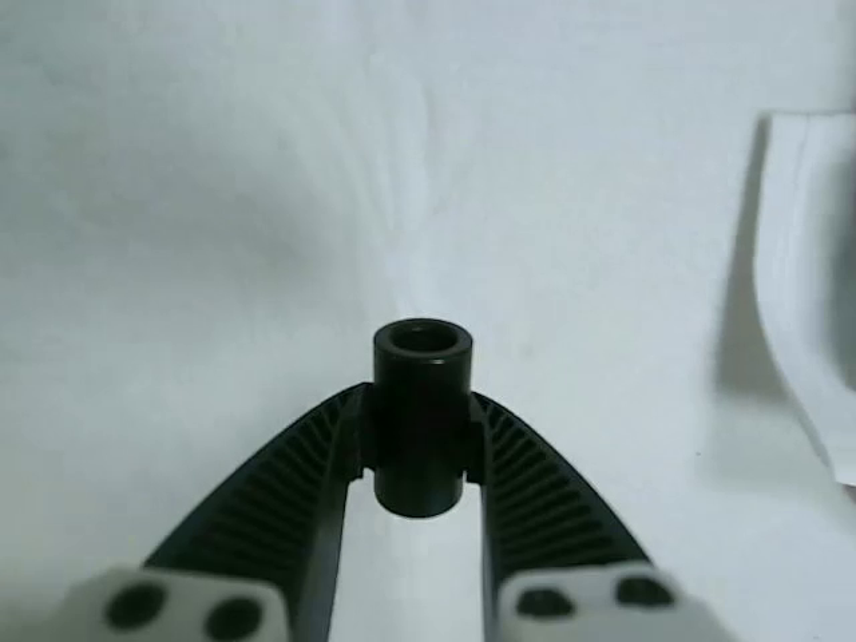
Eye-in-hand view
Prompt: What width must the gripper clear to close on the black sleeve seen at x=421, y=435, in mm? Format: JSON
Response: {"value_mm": 25}

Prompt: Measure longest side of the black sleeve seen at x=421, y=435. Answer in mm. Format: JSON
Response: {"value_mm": 45}

